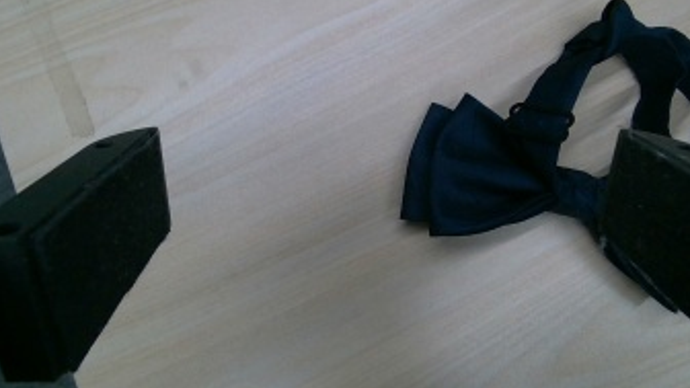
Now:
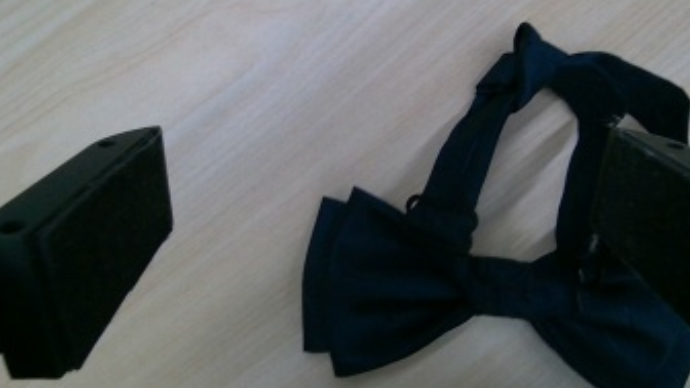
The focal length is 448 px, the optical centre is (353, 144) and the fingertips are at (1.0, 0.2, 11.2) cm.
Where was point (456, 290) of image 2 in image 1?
[541, 182]
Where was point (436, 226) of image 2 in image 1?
[537, 125]
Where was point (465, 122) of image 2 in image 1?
[556, 65]
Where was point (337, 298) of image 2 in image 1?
[440, 176]
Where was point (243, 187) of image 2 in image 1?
[364, 85]
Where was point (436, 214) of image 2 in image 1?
[538, 115]
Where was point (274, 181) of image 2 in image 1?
[391, 85]
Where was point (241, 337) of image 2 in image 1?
[343, 204]
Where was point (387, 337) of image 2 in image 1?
[477, 211]
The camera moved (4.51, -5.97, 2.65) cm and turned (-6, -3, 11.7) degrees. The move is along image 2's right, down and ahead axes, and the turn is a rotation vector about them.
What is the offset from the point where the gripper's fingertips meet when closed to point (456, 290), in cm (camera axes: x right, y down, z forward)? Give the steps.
Same point in image 1: (541, 182)
Lens distortion: small
With the camera's turn undone = (541, 182) rotated by (6, 3, -11.7) degrees = (568, 93)
Parallax in y = 93 - 290 = -197 px
Pixels from centre = 93 - 144 = -51 px
Depth = (focal length * move down - pixels from centre * move ahead) / parallax = (448 * (-5.97) - (-51) * 2.65) / (-197) = (-2674.56 - (-135.15)) / (-197) = -2539.41 / (-197) = 12.9 cm
Right of the camera = (x - centre x) * depth / focal length = (456 - 353) * 12.9 / 448 = 3.0 cm
Down from the camera = (y - centre y) * depth / focal length = (290 - 144) * 12.9 / 448 = 4.2 cm
From the fingertips = (right, down, depth) - fingertips = (3.0, 4.2, 12.9) - (1.0, 0.2, 11.2) = (2.0, 4.0, 1.7) cm
Between the fingers? no
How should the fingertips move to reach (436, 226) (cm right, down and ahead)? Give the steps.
Same point in image 1: (537, 125)
Lens distortion: small
With the camera's turn undone = (537, 125) rotated by (6, 3, -11.7) degrees = (555, 36)
Parallax in y = 36 - 226 = -190 px
Pixels from centre = 36 - 144 = -108 px
Depth = (focal length * move down - pixels from centre * move ahead) / parallax = (448 * (-5.97) - (-108) * 2.65) / (-190) = (-2674.56 - (-286.2)) / (-190) = -2388.36 / (-190) = 12.6 cm
Right of the camera = (x - centre x) * depth / focal length = (436 - 353) * 12.6 / 448 = 2.3 cm
Down from the camera = (y - centre y) * depth / focal length = (226 - 144) * 12.6 / 448 = 2.3 cm
From the fingertips = (right, down, depth) - fingertips = (2.3, 2.3, 12.6) - (1.0, 0.2, 11.2) = (1.3, 2.1, 1.4) cm
Between the fingers? no
